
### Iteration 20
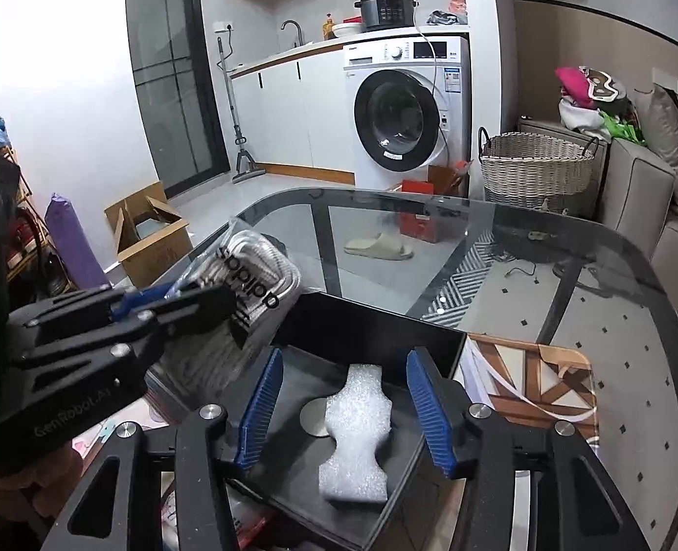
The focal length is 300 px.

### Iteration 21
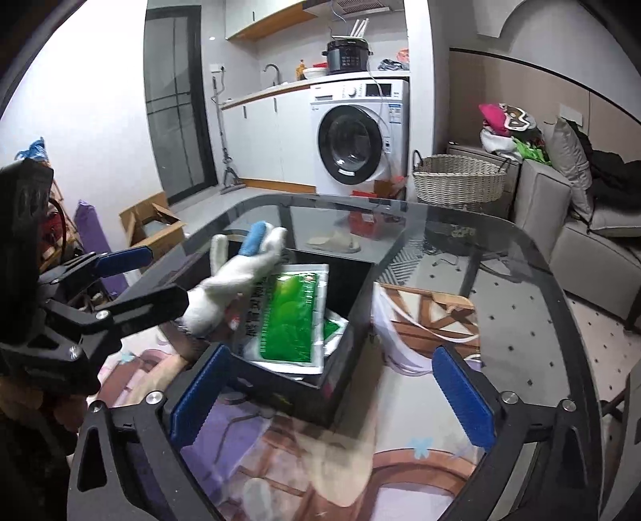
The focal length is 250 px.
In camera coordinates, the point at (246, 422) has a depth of 16.6 cm.
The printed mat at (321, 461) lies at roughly 14.1 cm from the camera.
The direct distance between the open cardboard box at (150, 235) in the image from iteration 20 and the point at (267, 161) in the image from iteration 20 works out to 131.0 cm.
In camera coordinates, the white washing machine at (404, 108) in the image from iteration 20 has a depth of 119.8 cm.
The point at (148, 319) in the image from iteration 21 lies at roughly 9.3 cm from the camera.
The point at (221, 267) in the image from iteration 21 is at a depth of 17.6 cm.
